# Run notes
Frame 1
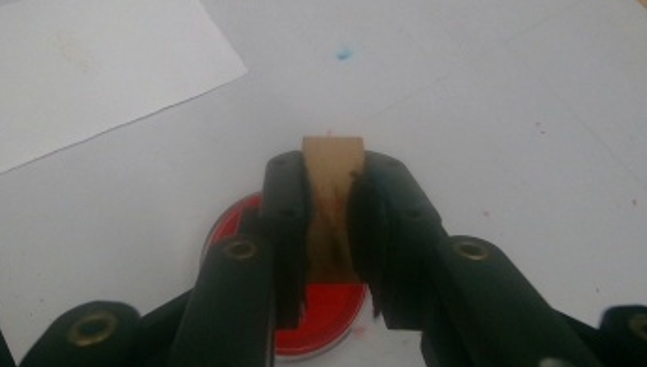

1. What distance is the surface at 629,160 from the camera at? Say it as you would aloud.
twenty-nine centimetres
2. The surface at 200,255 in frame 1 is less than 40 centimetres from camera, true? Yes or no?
yes
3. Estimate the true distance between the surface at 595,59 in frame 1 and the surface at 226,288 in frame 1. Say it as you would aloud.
thirty-five centimetres
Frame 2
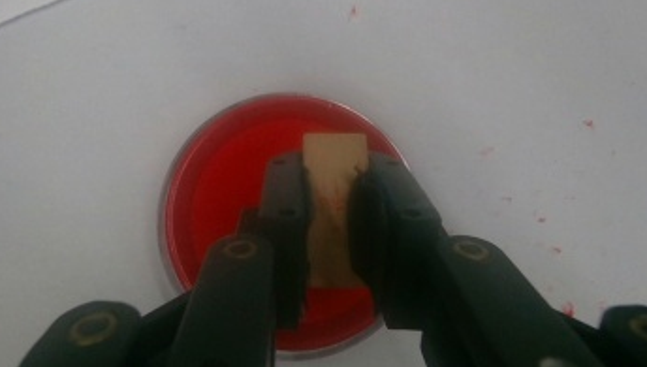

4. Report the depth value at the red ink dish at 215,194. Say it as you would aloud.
twelve centimetres
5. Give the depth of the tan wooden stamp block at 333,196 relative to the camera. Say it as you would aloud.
nine centimetres
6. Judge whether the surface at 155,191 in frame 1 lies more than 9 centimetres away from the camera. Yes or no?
yes
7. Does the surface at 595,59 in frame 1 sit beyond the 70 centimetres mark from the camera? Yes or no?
no
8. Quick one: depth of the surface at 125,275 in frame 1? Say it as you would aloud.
nineteen centimetres
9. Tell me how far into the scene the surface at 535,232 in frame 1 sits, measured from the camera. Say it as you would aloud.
twenty-five centimetres
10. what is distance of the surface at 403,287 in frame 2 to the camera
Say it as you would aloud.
eight centimetres
